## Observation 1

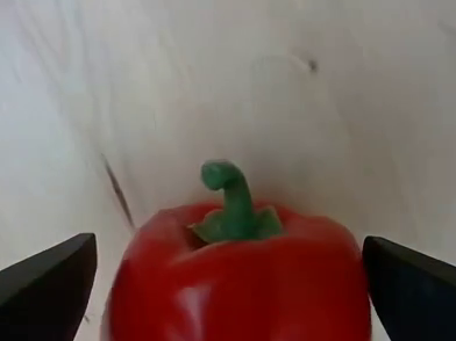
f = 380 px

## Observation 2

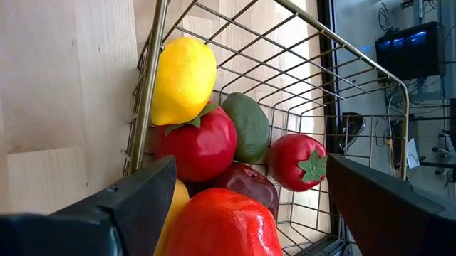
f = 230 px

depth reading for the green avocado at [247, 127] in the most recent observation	22.9 cm
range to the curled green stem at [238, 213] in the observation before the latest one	10.5 cm
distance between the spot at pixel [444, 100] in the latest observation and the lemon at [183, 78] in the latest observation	278.8 cm
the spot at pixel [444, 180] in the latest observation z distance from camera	227.1 cm
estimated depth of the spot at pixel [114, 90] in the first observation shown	14.1 cm
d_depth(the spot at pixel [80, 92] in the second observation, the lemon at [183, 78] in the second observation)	3.2 cm
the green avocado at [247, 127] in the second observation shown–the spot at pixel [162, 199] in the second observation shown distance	14.6 cm
